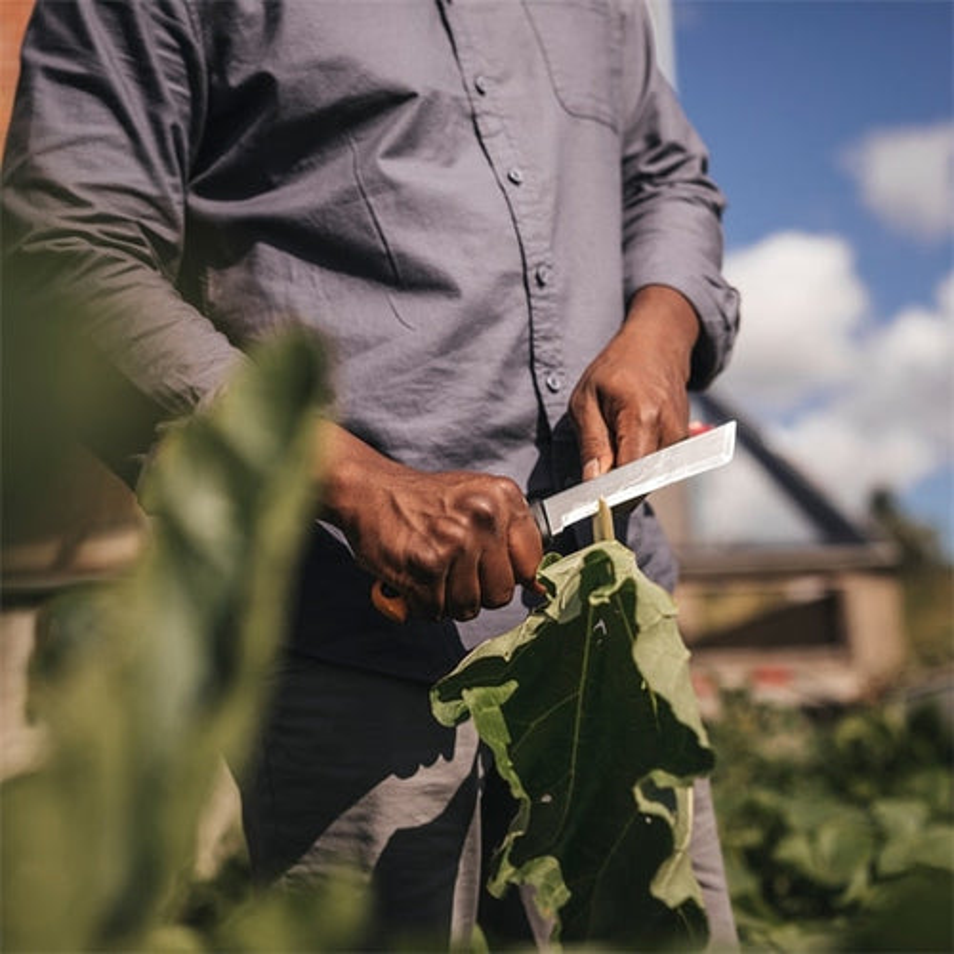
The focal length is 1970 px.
How far away does the harvesting knife @ x=605, y=491 sit from the point where this was shot?

Maybe 1.30m.

Need the harvesting knife @ x=605, y=491's length.

Around 0.26m long.

